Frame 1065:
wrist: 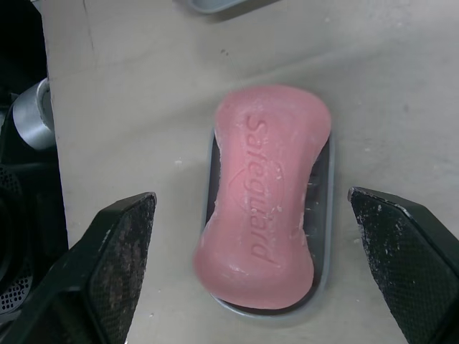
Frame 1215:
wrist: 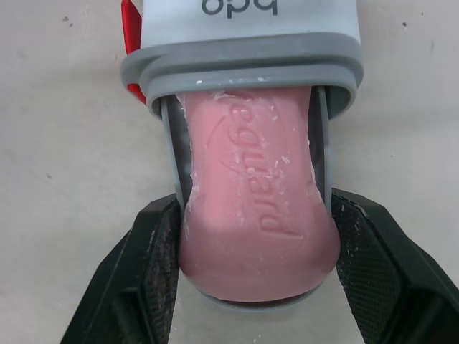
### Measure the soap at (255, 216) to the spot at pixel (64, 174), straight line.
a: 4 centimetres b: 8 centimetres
b

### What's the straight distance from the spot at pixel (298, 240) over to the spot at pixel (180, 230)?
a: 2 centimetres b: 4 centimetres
b

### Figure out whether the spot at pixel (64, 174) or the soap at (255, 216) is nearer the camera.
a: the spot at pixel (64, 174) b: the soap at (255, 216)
b

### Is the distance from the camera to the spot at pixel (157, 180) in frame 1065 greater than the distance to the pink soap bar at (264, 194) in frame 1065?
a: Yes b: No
a

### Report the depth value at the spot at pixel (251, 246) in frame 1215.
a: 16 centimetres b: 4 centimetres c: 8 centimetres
c

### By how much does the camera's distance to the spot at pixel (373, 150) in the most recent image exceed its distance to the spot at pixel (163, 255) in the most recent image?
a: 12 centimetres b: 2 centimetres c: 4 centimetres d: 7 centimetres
c

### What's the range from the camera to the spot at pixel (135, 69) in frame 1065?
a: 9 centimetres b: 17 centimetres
b

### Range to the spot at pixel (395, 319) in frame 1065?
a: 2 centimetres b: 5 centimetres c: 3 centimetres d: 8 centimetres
d

